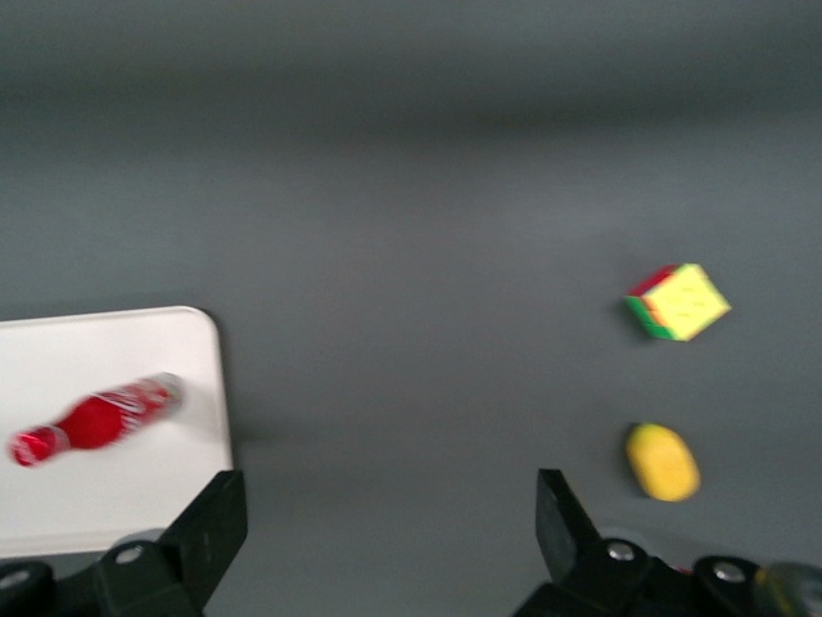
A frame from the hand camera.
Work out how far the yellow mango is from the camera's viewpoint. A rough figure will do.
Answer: approximately 49 cm
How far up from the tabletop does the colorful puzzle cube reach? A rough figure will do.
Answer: approximately 4 cm
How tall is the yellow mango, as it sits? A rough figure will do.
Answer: approximately 5 cm
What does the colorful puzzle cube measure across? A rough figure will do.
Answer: approximately 8 cm
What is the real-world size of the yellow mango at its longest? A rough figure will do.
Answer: approximately 8 cm
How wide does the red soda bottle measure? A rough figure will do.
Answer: approximately 4 cm
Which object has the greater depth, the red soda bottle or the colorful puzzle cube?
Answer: the colorful puzzle cube
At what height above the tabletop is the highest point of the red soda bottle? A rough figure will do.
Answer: approximately 19 cm
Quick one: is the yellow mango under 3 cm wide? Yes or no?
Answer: no
